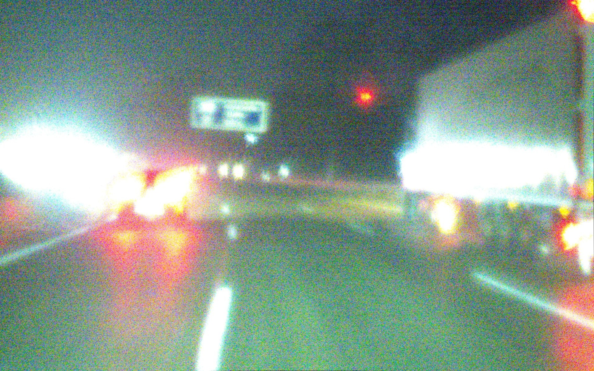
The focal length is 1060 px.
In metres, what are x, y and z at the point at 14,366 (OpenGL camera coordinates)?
(-2.18, -1.43, -8.24)

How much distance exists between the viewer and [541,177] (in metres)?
17.4

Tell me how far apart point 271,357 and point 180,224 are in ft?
63.5

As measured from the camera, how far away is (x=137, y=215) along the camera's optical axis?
27.8 metres

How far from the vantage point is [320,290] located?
14.2 metres

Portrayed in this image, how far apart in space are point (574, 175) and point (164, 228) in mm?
15460

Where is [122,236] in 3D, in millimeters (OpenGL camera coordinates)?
(-4498, -1417, -27720)

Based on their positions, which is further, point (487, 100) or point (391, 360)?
point (487, 100)

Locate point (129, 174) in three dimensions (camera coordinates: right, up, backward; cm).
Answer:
(-435, 18, -2792)

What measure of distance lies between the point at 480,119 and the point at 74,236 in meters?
10.1

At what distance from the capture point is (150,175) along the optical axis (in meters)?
27.9

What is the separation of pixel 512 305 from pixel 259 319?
3.24 m

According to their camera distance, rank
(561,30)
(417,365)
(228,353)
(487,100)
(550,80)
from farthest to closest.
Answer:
(487,100), (561,30), (550,80), (228,353), (417,365)

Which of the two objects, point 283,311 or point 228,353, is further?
point 283,311

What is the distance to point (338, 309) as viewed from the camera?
39.9 feet

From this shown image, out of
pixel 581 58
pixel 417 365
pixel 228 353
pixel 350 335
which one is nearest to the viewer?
pixel 417 365

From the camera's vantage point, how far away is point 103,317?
11.2 meters

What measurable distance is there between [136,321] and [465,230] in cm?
1480

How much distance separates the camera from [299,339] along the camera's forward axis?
976 cm

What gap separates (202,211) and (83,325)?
17148 millimetres

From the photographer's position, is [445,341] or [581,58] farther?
[581,58]

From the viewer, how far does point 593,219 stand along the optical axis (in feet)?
46.5

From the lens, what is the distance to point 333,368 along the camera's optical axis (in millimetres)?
8341
